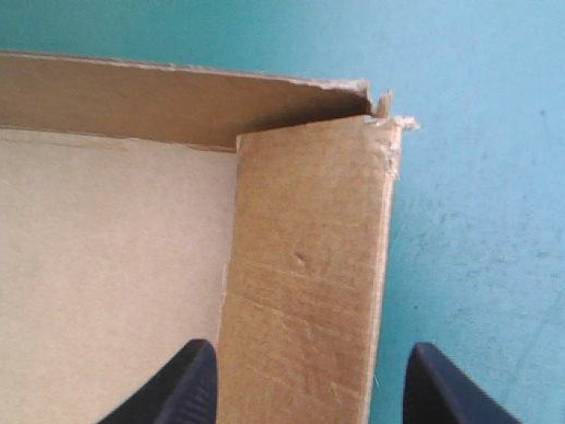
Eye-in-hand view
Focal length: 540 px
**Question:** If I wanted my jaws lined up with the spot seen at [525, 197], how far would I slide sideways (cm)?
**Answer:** Right 10.9 centimetres

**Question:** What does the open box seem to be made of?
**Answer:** Cardboard

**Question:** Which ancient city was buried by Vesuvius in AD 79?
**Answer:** Pompeii

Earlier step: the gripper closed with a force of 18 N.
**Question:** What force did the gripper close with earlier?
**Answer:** 18 N

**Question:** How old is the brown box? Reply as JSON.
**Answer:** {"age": null, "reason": "can't tell from the photo"}

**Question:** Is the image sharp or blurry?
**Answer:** Slightly soft, but mostly clear

